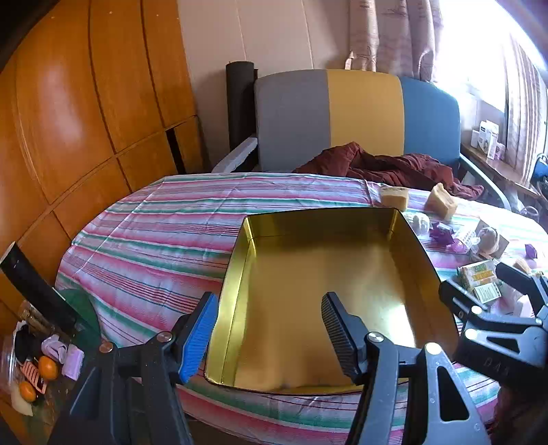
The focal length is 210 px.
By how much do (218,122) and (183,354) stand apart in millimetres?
1513

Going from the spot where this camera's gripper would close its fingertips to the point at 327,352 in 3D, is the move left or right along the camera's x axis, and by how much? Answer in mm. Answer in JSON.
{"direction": "right", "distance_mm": 70}

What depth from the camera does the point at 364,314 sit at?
0.247 metres

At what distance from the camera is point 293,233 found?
37.6 centimetres

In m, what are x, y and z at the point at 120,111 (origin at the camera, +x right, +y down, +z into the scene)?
(-0.677, -0.584, 0.647)

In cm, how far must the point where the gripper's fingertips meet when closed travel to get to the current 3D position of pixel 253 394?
15.4

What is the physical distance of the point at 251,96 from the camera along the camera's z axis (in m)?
0.984

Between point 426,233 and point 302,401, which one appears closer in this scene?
point 302,401

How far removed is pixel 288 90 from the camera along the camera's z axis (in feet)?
2.816

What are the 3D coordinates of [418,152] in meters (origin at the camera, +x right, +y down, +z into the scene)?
(0.744, -0.432, 0.792)

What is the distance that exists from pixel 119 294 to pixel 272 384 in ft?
1.062

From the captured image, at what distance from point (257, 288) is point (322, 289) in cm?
9.6

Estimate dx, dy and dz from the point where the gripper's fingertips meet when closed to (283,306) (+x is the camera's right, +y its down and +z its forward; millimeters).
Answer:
(20, 57, 148)

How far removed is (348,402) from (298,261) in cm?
22.5

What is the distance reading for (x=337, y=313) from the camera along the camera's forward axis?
0.091 meters

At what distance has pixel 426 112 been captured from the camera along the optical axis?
678 mm

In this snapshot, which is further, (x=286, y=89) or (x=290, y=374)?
(x=286, y=89)

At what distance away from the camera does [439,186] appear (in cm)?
37.2

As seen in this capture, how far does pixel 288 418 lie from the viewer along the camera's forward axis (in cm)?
16.6

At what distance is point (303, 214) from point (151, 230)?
37.6 cm

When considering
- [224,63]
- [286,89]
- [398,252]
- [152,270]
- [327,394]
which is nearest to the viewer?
[327,394]

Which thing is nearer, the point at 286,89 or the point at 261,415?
the point at 261,415

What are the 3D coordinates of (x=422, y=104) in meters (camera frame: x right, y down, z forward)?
(0.756, -0.666, 0.668)

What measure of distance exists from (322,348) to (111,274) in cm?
44.5

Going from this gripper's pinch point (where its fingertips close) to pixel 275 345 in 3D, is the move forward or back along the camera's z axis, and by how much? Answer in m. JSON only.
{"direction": "forward", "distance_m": 0.106}

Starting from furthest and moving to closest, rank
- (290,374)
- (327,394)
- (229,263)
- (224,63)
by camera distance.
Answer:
(224,63), (229,263), (290,374), (327,394)

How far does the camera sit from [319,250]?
0.347 metres
